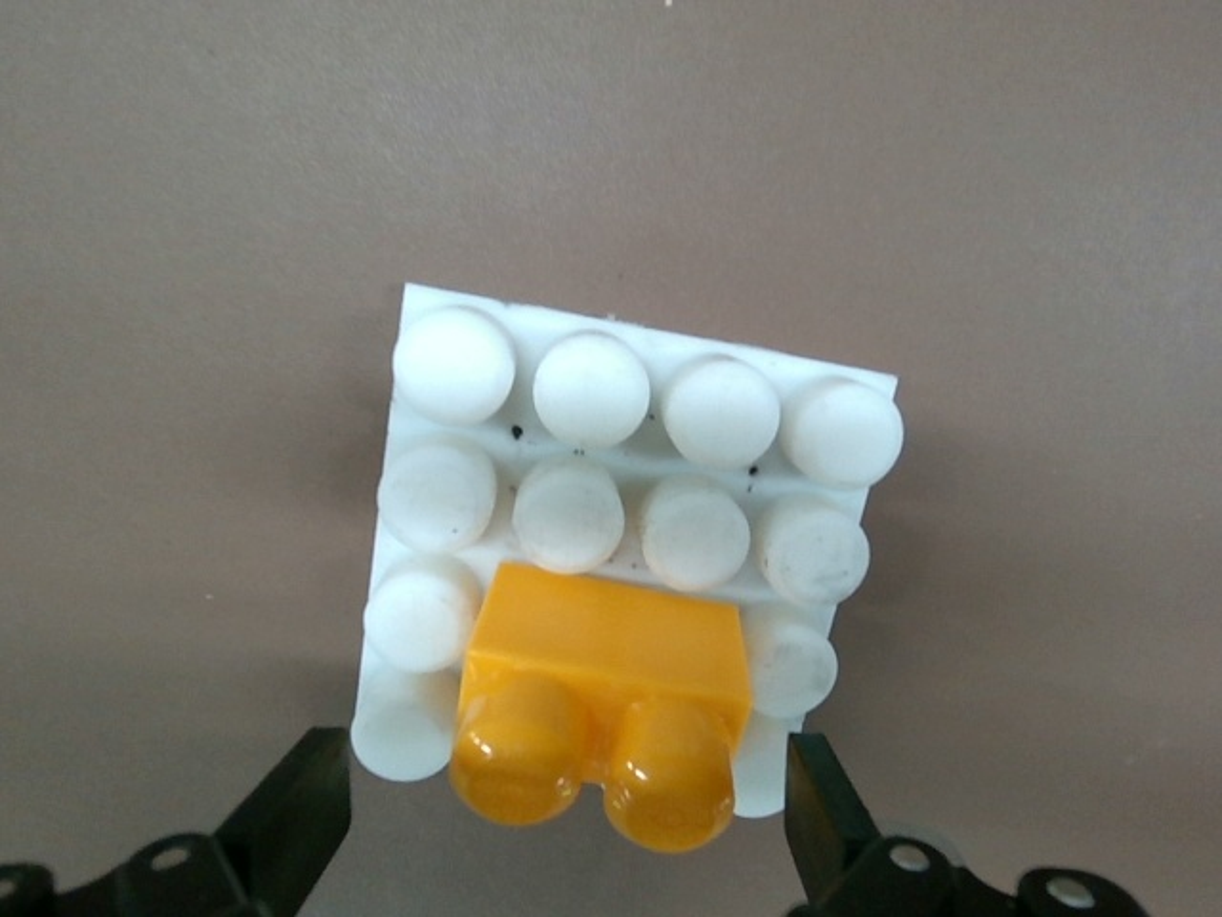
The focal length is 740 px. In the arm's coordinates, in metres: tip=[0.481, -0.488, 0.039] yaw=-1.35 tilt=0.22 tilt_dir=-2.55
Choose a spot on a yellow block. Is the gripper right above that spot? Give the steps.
Yellow block: pixel (604, 682)
Going straight down, the gripper lands at: (570, 746)
Error right in the picture ≈ 0.008 m
Error up in the picture ≈ 0.016 m
Picture right, in the arm's axes = (cos(yaw), sin(yaw)) = (cos(-1.35), sin(-1.35)) = (0.219, -0.976)
Picture up, in the arm's axes = (-sin(yaw), cos(yaw)) = (0.976, 0.219)
Move = error right × picture right + error up × picture up = 0.008 × (0.219, -0.976) + 0.016 × (0.976, 0.219) = (0.017, -0.004) m
New position = tip + move = (0.481, -0.488) + (0.017, -0.004) = (0.498, -0.492) m
Length of the move = √(0.017² + (-0.004)²) = 0.017 m
Lined up (within 0.02 m)? 0.017 < 0.02, so yes
